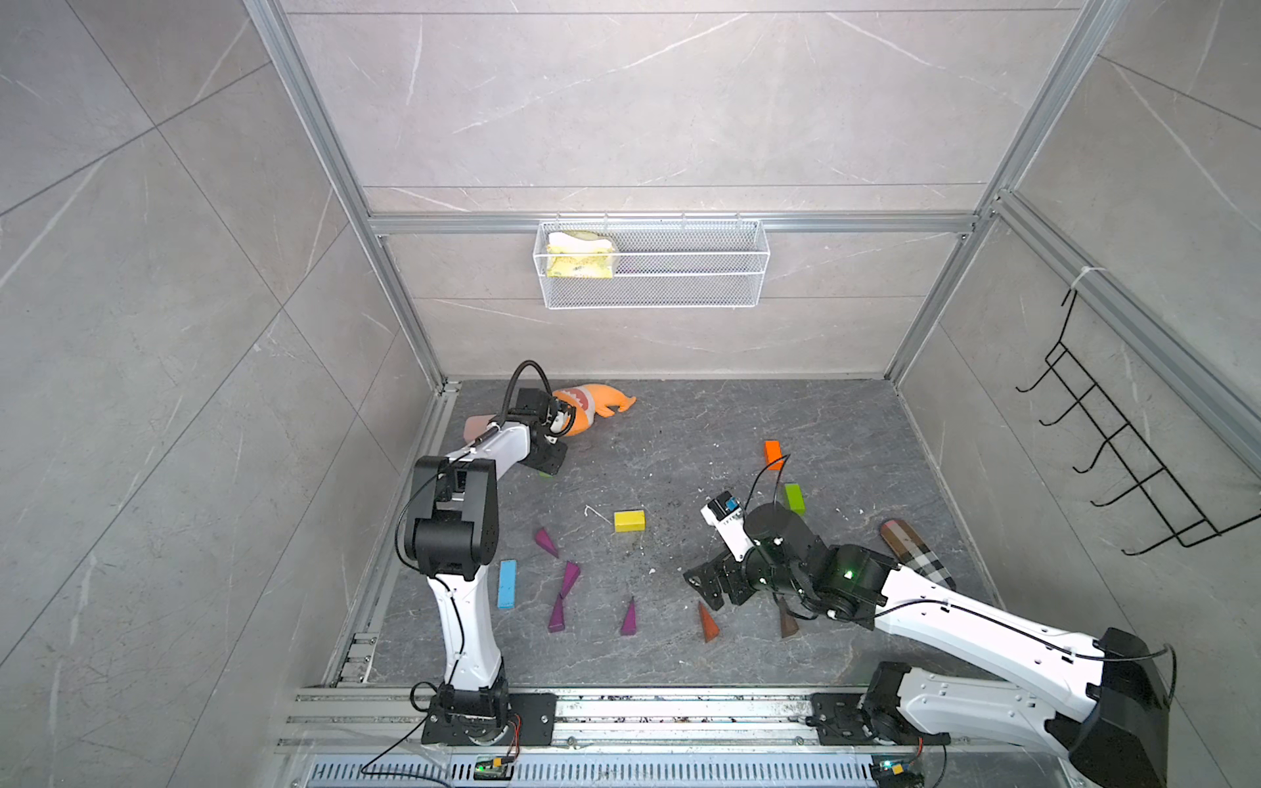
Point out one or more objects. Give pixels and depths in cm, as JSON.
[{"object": "yellow rectangular block", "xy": [636, 521], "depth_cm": 95.1}, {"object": "dark brown wedge block", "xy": [789, 624], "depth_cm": 82.0}, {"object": "purple wedge block", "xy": [557, 623], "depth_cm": 82.7}, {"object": "purple wedge block", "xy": [630, 622], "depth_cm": 83.2}, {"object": "yellow white cloth", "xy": [571, 254], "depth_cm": 88.4}, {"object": "reddish brown wedge block", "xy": [710, 628], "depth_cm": 82.4}]
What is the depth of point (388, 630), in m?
0.85
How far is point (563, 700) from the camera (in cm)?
77.8
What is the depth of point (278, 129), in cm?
73.4
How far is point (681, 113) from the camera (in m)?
0.80
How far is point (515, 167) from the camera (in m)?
0.87
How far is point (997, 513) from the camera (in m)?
0.94
